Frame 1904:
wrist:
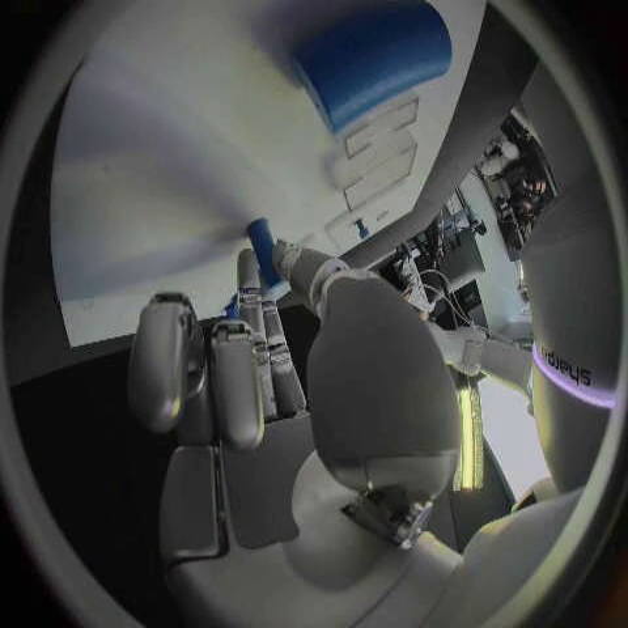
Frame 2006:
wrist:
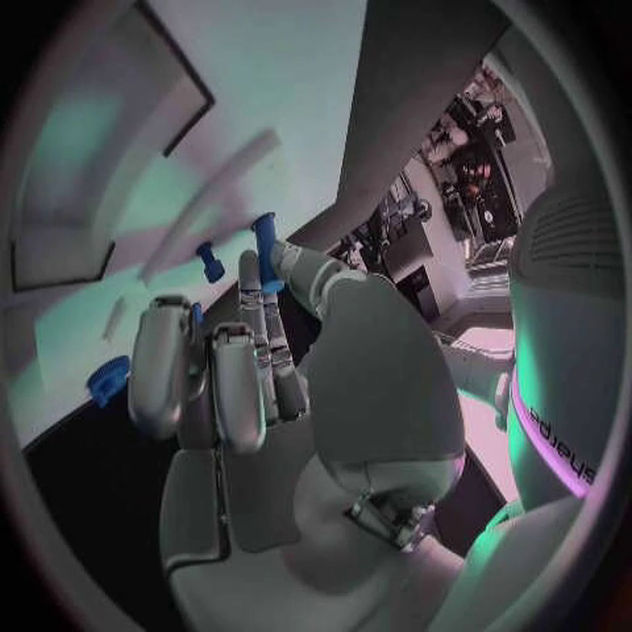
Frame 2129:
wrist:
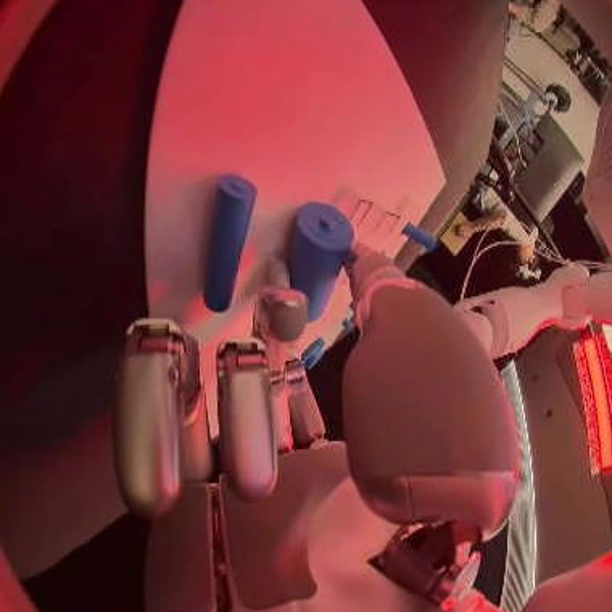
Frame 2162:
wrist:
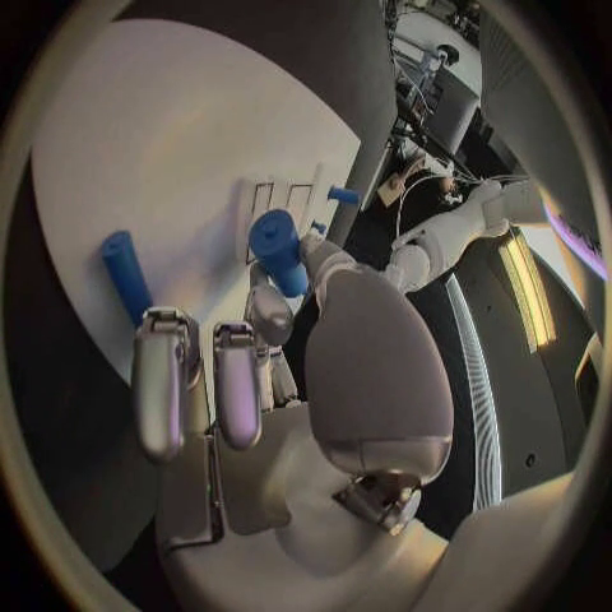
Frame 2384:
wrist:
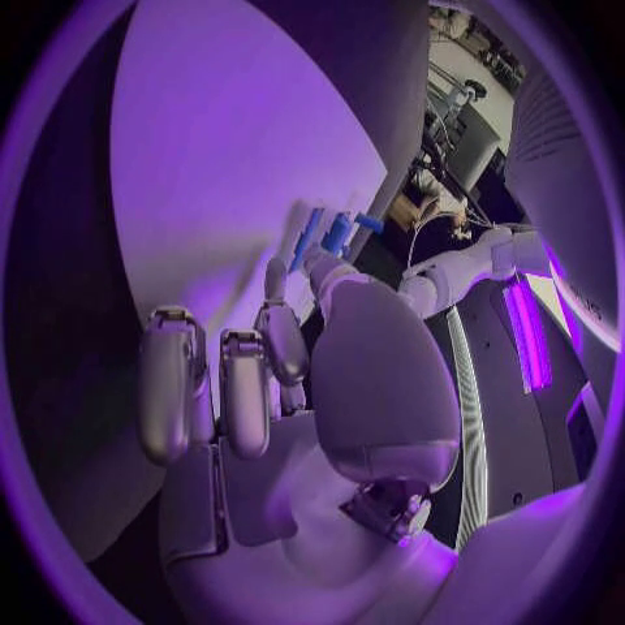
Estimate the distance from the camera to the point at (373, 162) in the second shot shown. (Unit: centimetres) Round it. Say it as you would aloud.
Eighteen centimetres
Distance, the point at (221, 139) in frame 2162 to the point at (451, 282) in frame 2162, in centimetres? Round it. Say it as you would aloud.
Three hundred twenty-eight centimetres
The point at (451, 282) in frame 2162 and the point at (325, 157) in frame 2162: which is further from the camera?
The point at (451, 282) in frame 2162
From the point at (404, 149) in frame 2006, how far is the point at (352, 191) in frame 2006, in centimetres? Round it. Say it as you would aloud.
Nine centimetres
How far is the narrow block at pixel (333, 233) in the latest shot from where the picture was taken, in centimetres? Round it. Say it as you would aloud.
Sixteen centimetres
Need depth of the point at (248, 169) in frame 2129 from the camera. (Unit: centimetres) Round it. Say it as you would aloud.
Eight centimetres
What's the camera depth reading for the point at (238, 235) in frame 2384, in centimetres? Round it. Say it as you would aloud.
Nine centimetres
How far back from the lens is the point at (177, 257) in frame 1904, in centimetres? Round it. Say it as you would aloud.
Ten centimetres
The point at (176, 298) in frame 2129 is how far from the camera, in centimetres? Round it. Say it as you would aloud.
Nine centimetres
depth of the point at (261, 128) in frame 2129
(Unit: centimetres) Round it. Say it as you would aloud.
Seven centimetres
